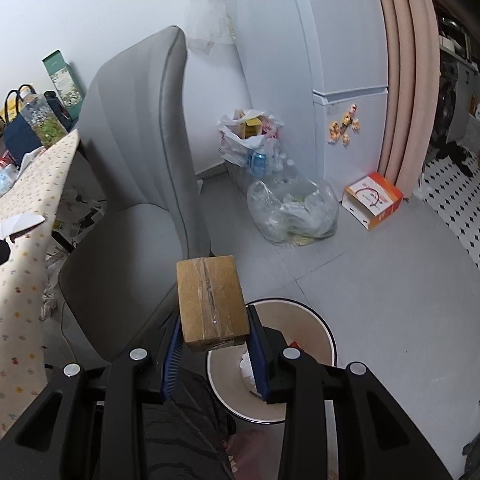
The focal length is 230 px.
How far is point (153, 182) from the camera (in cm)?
57.6
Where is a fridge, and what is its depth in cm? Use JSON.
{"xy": [305, 70], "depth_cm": 51.2}
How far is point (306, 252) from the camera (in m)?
0.906
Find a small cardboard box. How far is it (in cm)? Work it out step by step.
Location: (213, 315)
Opposite edges: (180, 307), (242, 297)
Size in pixels = √((242 - 180)² + (307 - 297)²) = 63 px
Real size ≈ 3.0 cm
Depth = focal length · real size / size in pixels = 230 · 3.0 / 63 = 11.0 cm
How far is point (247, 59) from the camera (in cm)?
73.1
